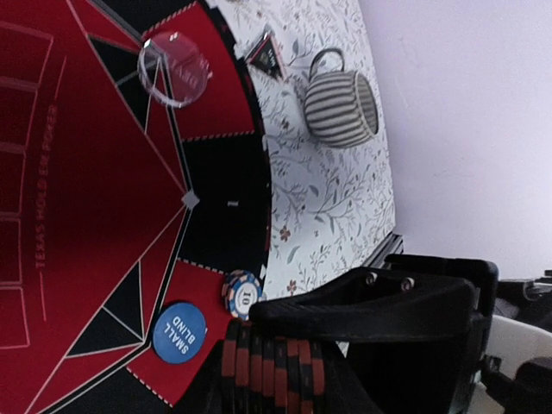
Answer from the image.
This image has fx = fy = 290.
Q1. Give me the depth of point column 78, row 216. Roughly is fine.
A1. Its depth is about 15 cm.

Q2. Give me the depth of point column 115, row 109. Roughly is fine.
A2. Its depth is about 17 cm.

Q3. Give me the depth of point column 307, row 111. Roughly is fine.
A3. Its depth is about 34 cm.

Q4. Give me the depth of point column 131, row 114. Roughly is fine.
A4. Its depth is about 18 cm.

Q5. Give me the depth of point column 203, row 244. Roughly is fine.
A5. Its depth is about 22 cm.

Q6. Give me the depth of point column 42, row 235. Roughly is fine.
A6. Its depth is about 13 cm.

